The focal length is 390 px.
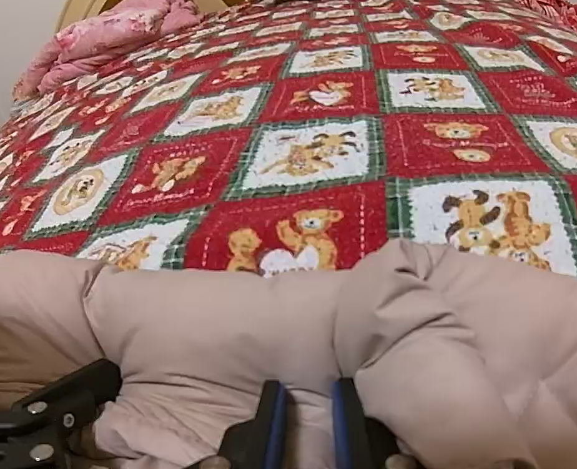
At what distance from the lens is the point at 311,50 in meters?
0.400

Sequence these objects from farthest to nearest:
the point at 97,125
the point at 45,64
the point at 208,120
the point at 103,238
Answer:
the point at 45,64
the point at 97,125
the point at 208,120
the point at 103,238

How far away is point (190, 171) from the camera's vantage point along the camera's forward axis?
0.777 feet

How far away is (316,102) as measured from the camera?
10.94 inches

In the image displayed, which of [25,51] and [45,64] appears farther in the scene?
[25,51]

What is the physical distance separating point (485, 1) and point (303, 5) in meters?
0.404

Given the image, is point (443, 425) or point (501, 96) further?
point (501, 96)

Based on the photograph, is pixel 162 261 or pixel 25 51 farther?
pixel 25 51

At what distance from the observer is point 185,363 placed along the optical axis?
0.120 m

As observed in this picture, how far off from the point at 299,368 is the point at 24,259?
5.25 inches

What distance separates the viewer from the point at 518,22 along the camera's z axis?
45.8 cm

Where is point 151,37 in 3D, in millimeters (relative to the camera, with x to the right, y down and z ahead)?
(-361, -532, 871)

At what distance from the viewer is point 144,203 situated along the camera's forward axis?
222 mm

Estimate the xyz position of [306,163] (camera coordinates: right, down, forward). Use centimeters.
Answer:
(1.0, -4.1, 21.5)

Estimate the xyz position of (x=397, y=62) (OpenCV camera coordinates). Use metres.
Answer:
(0.100, -0.168, 0.329)

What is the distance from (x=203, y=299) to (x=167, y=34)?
1008 millimetres

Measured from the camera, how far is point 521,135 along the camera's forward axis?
0.202 m

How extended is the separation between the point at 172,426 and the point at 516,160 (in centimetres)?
20.5

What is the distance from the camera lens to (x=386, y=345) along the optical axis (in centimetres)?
8.9

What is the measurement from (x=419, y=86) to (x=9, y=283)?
300 mm

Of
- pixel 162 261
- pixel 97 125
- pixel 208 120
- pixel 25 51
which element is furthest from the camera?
pixel 25 51

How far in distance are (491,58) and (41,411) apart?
42.9 centimetres

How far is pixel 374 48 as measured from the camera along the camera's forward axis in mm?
375
